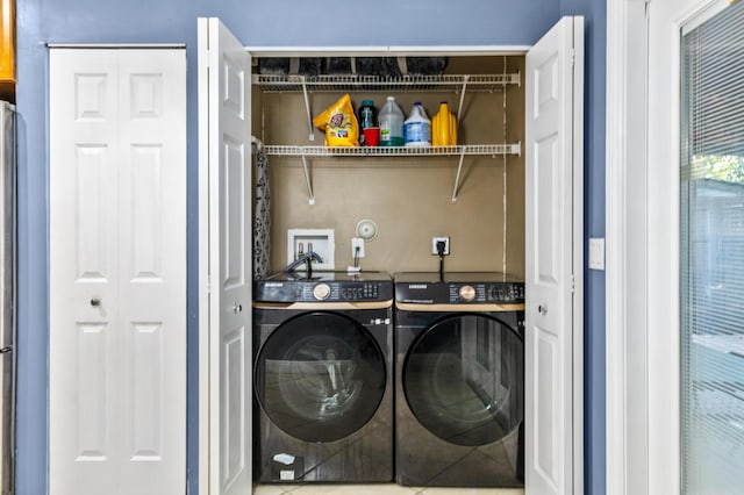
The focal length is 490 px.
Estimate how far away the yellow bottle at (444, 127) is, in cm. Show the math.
Edges: (443, 101), (444, 146)
Real size ≈ 24.6 cm
Size in pixels = √((444 - 443)² + (146 - 101)²) = 45 px
Depth = focal length · real size / size in pixels = 490 · 24.6 / 45 = 267.9 cm
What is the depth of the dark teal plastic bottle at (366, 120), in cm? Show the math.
Edges: (366, 99), (369, 145)
Real size ≈ 25.8 cm
Size in pixels = √((369 - 366)² + (145 - 99)²) = 46 px
Depth = focal length · real size / size in pixels = 490 · 25.8 / 46 = 274.8 cm
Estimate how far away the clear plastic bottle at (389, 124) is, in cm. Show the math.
Edges: (391, 96), (391, 146)
Real size ≈ 27.6 cm
Size in pixels = 146 - 96 = 50 px
Depth = focal length · real size / size in pixels = 490 · 27.6 / 50 = 270.5 cm
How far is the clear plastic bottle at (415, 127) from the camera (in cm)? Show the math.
Edges: (417, 101), (417, 146)
Real size ≈ 24.2 cm
Size in pixels = 146 - 101 = 45 px
Depth = focal length · real size / size in pixels = 490 · 24.2 / 45 = 263.5 cm
